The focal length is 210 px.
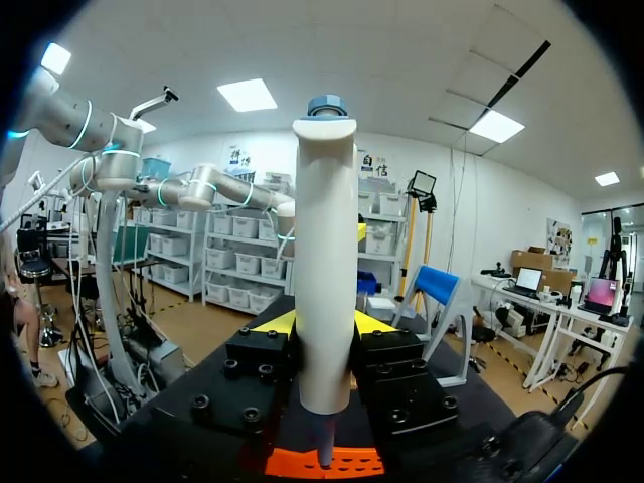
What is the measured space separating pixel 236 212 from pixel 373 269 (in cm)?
205.1

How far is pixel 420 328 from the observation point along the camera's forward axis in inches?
28.91

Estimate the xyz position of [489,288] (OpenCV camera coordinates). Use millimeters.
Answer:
(1798, 581, 1784)

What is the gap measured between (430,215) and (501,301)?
1.888m

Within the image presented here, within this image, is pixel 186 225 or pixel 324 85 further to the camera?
pixel 186 225

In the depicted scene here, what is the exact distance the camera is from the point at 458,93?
4.780 feet

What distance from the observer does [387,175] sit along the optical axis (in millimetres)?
2701

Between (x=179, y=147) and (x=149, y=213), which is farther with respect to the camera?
(x=179, y=147)

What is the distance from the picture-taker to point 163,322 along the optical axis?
161.4 centimetres

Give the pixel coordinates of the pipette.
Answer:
[325, 282]

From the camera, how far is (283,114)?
246.2 centimetres

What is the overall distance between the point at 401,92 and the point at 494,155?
1.976 meters

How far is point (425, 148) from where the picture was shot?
2.656m

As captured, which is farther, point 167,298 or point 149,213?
point 149,213

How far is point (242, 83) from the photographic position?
172.5 centimetres

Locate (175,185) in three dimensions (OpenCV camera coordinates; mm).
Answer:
(-619, -205, 694)

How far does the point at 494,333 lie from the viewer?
1373 mm

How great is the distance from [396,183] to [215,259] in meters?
2.517
